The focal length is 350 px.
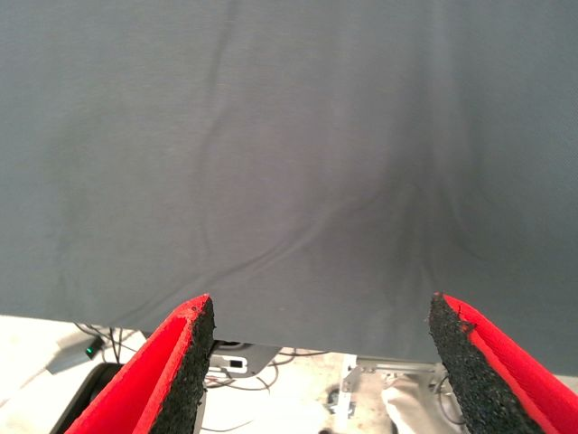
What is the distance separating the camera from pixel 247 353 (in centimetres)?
104.8

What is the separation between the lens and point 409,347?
0.925 ft

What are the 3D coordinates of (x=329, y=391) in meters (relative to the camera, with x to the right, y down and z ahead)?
(0.171, 0.752, 1.550)

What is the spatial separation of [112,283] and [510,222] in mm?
301

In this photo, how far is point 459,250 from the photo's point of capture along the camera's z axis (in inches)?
9.79

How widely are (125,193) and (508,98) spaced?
0.261 metres

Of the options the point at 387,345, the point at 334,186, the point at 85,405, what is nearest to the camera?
the point at 334,186

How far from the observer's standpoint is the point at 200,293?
27.7 cm

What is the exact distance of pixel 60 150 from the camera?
0.784 feet

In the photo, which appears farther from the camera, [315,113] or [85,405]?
[85,405]

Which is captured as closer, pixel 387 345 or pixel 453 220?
pixel 453 220

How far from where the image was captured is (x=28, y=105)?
22.9 cm

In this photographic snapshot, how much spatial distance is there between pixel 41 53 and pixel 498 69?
28.1 centimetres

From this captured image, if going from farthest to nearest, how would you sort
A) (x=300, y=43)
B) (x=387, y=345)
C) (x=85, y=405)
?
(x=85, y=405)
(x=387, y=345)
(x=300, y=43)

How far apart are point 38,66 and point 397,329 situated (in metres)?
0.312

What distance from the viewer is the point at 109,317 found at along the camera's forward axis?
11.36 inches

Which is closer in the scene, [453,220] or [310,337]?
[453,220]

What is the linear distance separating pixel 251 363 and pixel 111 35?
1012 mm

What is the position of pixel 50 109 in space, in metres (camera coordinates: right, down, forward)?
(-0.160, -0.076, 0.229)

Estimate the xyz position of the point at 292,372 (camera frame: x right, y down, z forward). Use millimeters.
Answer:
(6, 659, 1533)

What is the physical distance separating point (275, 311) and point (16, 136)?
223mm

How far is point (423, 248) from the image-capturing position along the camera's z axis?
0.821 ft

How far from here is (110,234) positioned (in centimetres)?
26.1
